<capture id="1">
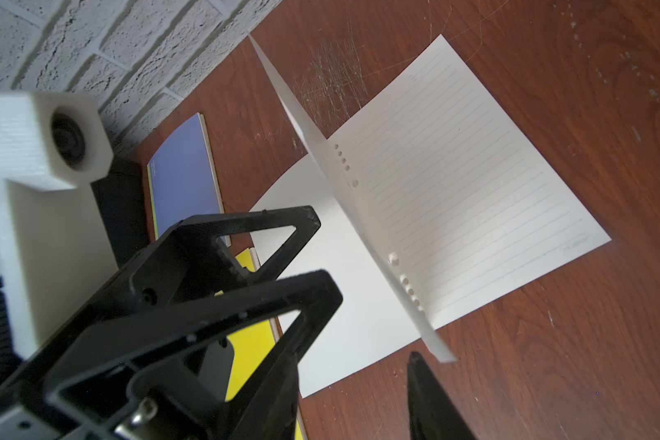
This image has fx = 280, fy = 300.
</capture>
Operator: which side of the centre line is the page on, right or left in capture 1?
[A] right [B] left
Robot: [A]
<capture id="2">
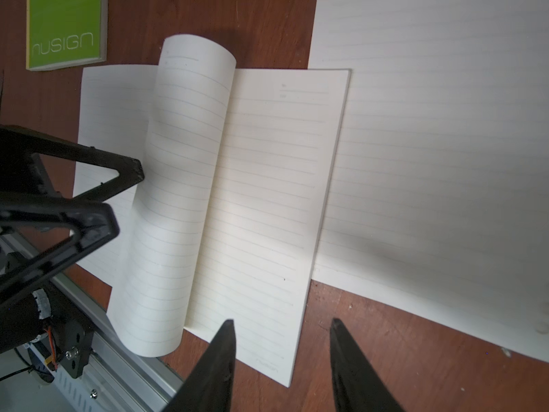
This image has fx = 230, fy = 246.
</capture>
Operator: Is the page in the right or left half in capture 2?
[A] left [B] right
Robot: [A]
